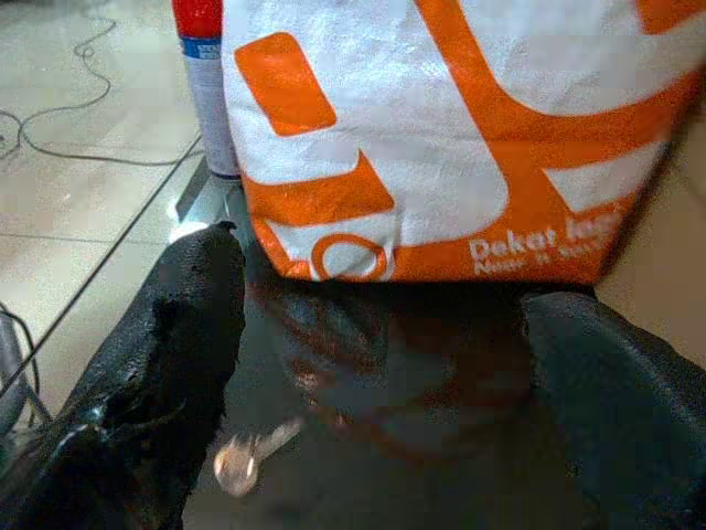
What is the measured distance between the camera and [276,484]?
0.247 meters

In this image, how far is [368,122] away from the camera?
25.9 cm

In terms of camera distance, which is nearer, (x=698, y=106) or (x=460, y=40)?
(x=460, y=40)

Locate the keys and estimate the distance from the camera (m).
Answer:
[248,455], 0.259 m

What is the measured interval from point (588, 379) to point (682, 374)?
0.65 inches

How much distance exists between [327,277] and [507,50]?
19.5cm

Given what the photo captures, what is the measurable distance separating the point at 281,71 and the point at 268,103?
2.3 cm

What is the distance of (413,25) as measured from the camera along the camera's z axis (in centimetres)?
22.7

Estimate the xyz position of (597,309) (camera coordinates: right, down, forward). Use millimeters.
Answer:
(45, 9, 82)

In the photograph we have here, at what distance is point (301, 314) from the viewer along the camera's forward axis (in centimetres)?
34.2

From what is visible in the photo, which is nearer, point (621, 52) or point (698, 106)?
point (621, 52)

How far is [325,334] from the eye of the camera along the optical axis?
0.327 meters

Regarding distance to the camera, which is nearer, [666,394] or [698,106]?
[666,394]

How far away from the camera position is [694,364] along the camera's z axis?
6.8cm

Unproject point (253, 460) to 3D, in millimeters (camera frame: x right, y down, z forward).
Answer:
(-56, 116, 256)

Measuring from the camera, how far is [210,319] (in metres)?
0.076

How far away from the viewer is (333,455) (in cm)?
26.0

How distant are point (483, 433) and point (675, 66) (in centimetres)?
22.7
